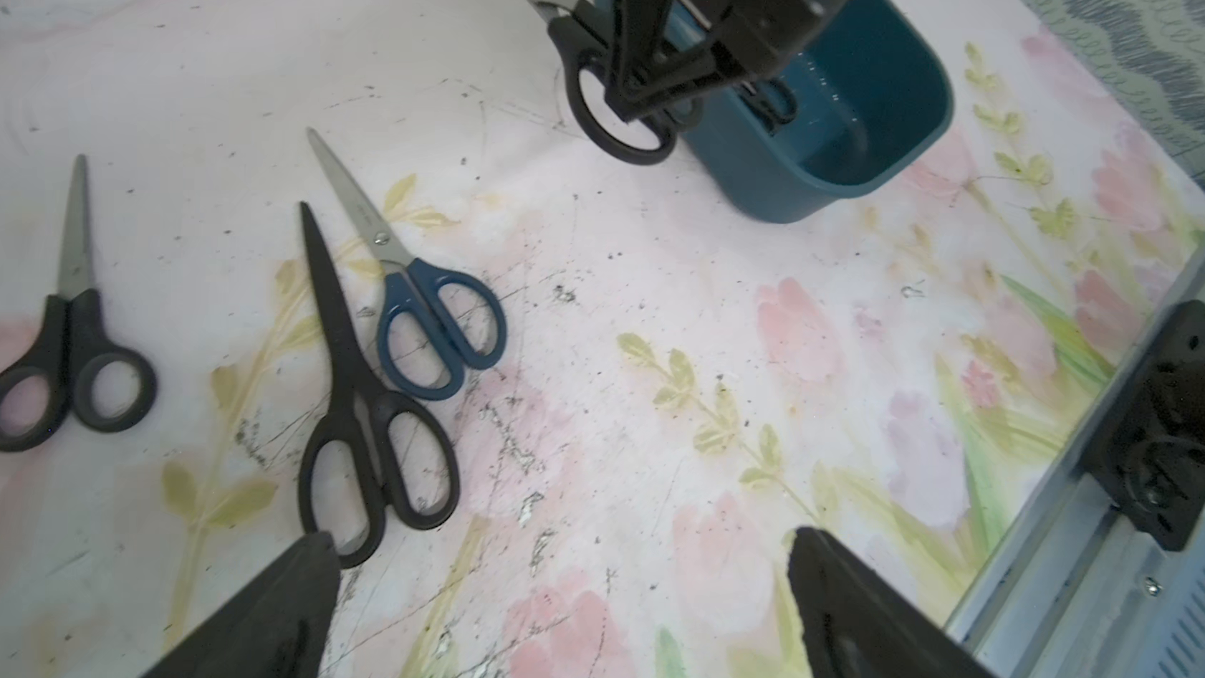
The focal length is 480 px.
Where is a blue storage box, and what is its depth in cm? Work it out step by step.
Pixel: (866, 79)
Edges: (724, 192), (925, 43)
Span in pixels = √((925 − 724)² + (192 − 43)²) = 250 px
Physical span ≈ 17.5 cm
Depth = focal length × physical span ÷ span in pixels = 480 × 17.5 ÷ 250 = 33.6 cm
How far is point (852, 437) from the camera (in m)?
0.295
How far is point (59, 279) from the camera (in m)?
0.234
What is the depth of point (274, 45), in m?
0.299
